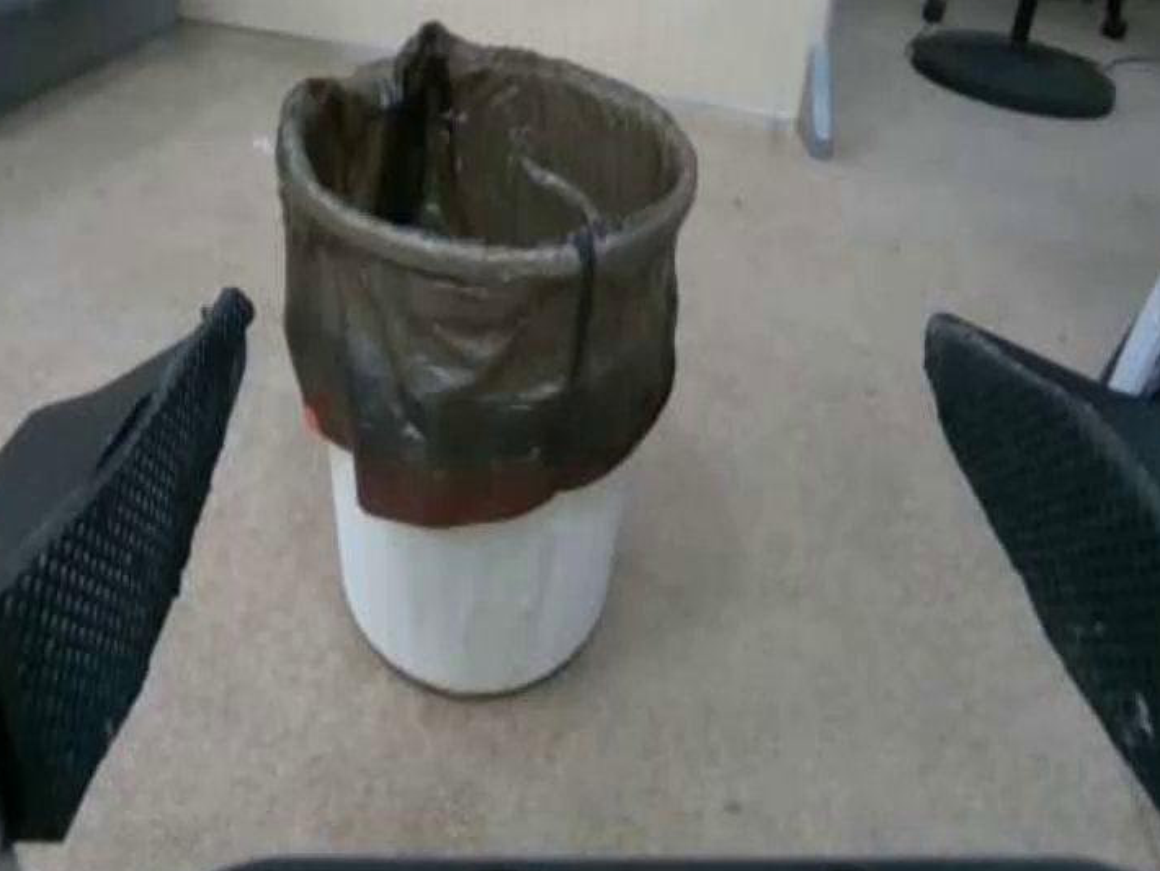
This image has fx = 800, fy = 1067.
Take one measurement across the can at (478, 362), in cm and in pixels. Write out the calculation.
Real span ≈ 23.7 cm
Opposite edges: (286, 341), (674, 384)
Span in pixels = sqrt((674 - 286)^2 + (384 - 341)^2) = 390 px
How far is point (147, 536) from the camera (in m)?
0.09
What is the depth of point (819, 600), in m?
0.59
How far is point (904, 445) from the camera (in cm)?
75.0
